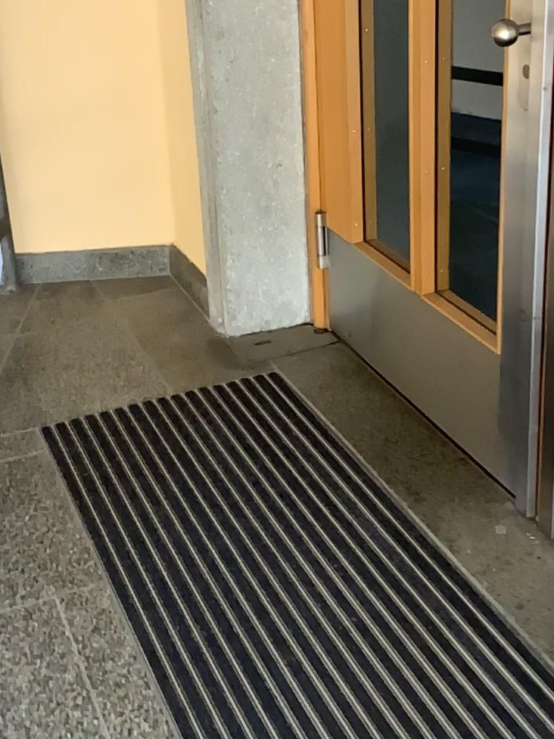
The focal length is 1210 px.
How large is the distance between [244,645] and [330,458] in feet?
2.18

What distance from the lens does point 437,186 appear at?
2.66 m

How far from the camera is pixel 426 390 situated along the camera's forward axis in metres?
2.90

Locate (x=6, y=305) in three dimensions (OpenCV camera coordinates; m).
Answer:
(-0.83, -0.20, 3.68)

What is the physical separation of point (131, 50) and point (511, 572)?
6.40ft

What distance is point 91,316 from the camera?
3595 millimetres

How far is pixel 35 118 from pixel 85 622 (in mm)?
1843

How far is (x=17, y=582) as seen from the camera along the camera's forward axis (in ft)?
8.06

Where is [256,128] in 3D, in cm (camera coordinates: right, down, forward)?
(-5, -62, 311)

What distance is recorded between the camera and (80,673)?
2208 mm

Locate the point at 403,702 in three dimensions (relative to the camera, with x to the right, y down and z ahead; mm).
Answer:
(214, 561, 2113)

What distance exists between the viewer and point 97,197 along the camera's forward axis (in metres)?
3.77

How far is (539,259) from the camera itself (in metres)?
2.27

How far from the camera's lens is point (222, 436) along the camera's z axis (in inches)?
116

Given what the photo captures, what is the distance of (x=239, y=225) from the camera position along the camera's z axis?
3.24 meters
